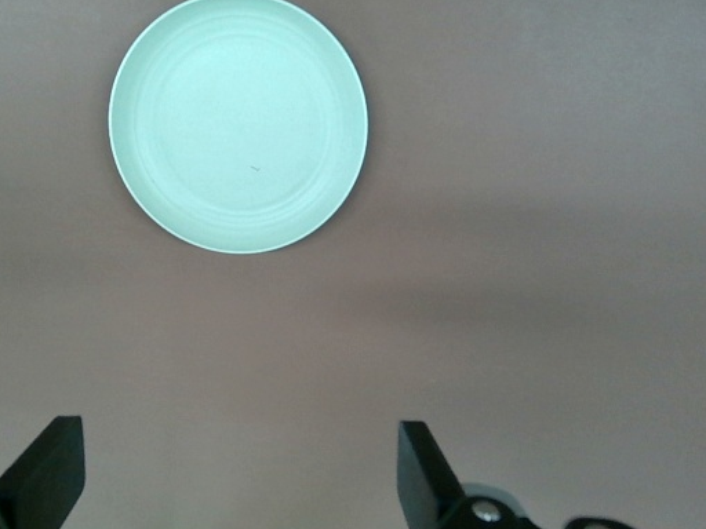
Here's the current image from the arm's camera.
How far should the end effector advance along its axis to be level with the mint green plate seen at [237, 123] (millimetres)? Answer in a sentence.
The mint green plate seen at [237, 123] lies ahead of the gripper tips, along the gripper axis, by 339 millimetres.
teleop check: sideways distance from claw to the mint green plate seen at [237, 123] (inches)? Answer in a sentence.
Lining my fingers up with the mint green plate seen at [237, 123] takes a sideways move of 1 inch left.
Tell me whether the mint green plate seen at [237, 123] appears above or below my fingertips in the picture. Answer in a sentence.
The mint green plate seen at [237, 123] appears above the fingertips in the picture.
